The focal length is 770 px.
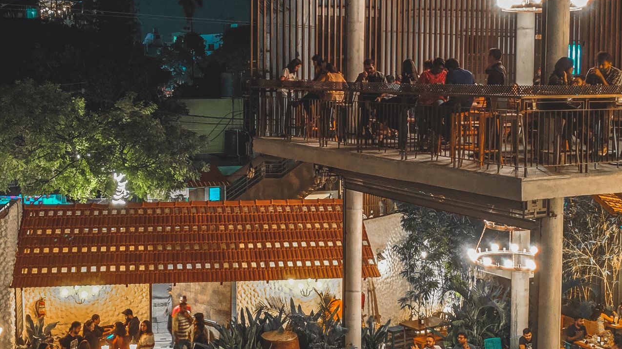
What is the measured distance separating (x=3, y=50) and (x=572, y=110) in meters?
29.6

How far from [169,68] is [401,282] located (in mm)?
41256

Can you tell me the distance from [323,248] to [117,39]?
2648 centimetres

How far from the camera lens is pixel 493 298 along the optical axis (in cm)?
1563

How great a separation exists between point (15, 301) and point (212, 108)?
2631 centimetres

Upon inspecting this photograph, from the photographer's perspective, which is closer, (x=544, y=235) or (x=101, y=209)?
(x=544, y=235)

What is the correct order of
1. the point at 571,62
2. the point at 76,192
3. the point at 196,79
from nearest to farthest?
1. the point at 571,62
2. the point at 76,192
3. the point at 196,79

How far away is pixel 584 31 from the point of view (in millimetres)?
13974

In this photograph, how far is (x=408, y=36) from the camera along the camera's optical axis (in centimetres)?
1361

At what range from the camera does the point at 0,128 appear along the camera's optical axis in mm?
20647

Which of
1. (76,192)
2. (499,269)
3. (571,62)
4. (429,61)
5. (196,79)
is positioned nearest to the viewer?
(571,62)

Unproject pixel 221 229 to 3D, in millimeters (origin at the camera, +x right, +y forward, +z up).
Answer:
(-1693, 14534, -1032)

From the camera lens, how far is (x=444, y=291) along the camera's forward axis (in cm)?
1666

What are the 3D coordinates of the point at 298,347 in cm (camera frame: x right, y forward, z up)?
(-19, 1114, -249)

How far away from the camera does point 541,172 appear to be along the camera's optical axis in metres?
7.99

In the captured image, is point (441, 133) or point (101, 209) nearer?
point (441, 133)

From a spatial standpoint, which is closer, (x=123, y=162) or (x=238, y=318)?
(x=238, y=318)

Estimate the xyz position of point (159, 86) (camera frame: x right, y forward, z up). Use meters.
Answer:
(-7.28, 36.85, 4.23)

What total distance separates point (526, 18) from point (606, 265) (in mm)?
5372

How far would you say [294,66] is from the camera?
11.6 meters

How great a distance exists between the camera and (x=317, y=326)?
38.1 feet

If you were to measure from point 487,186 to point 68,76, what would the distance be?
26.6 m

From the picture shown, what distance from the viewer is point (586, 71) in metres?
13.8
